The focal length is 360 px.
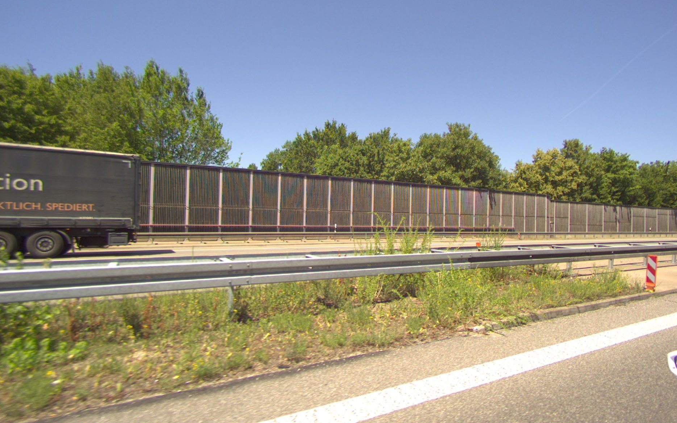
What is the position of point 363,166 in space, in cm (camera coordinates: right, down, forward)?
(306, -519, 4312)

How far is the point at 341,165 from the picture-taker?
1744 inches

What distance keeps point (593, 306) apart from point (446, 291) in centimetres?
271

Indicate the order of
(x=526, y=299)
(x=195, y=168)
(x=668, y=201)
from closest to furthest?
1. (x=526, y=299)
2. (x=195, y=168)
3. (x=668, y=201)

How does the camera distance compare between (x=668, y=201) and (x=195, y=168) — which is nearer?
(x=195, y=168)

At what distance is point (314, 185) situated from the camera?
1051 inches

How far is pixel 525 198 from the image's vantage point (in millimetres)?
39241

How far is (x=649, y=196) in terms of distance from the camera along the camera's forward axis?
2242 inches

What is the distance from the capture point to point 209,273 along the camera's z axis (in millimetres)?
4344

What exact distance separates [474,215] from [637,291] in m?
29.5

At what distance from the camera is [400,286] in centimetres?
621

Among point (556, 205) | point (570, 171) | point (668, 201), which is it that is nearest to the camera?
point (556, 205)

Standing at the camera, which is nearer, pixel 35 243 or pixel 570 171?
pixel 35 243

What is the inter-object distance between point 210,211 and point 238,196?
2056mm

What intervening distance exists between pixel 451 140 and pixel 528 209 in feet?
40.0

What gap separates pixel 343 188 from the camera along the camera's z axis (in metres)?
27.9

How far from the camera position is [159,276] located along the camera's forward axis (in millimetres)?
4082

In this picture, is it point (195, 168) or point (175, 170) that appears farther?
point (195, 168)

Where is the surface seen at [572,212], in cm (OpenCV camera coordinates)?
(2955, 13, 4507)

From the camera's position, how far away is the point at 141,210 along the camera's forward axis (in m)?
14.5

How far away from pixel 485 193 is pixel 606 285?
1231 inches

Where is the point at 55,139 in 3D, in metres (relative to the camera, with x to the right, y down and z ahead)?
(-15.56, -3.81, 19.67)

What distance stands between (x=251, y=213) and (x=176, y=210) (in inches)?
365
